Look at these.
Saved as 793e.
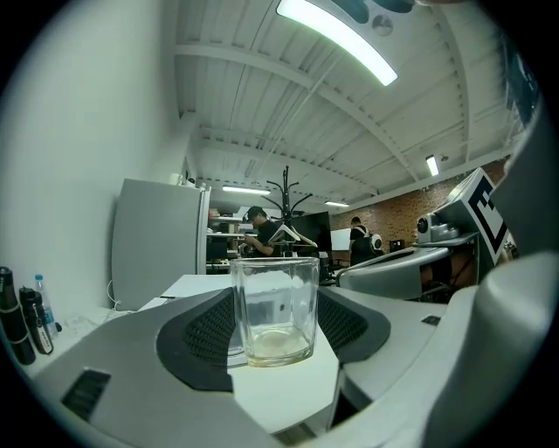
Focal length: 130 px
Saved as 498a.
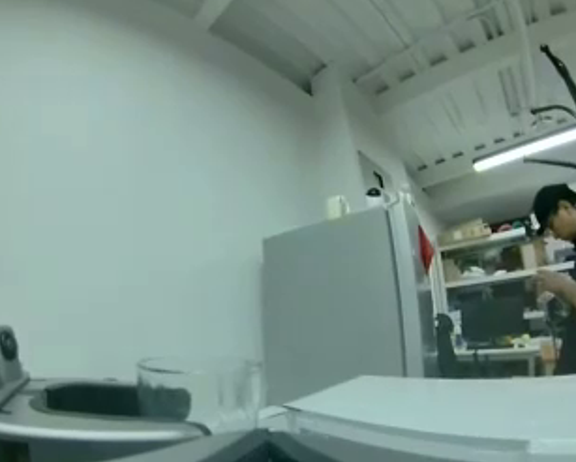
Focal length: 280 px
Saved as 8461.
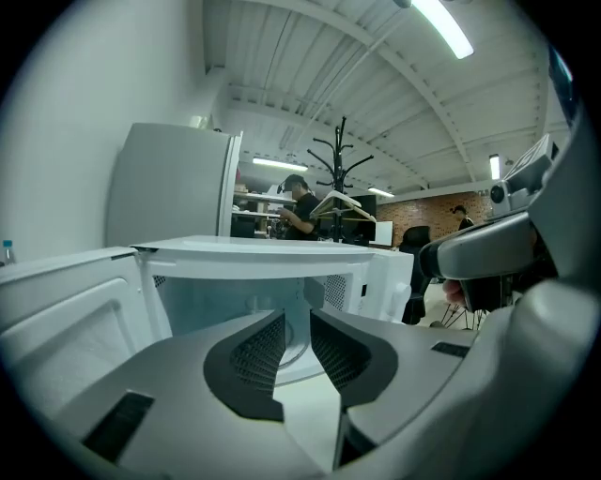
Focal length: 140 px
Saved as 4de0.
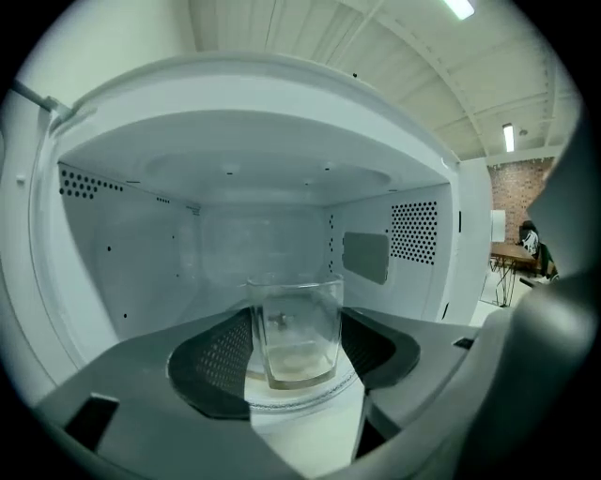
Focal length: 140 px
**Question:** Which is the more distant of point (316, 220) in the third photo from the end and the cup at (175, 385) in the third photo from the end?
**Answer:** point (316, 220) in the third photo from the end

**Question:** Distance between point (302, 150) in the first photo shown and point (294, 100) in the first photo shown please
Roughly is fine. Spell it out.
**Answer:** one hundred ten centimetres

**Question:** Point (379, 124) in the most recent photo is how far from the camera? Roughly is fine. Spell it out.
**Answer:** six centimetres

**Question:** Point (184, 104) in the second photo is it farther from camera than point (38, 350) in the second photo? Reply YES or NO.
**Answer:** YES

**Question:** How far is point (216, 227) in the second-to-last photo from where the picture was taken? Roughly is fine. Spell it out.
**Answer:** fifty-five centimetres

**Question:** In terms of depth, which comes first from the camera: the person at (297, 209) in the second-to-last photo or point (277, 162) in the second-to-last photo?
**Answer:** the person at (297, 209) in the second-to-last photo

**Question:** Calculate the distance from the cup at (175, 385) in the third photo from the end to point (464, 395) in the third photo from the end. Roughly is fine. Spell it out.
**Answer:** forty-six centimetres

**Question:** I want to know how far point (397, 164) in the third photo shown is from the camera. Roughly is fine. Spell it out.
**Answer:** two hundred eighty-three centimetres

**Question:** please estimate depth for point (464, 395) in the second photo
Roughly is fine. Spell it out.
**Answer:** thirty-six centimetres

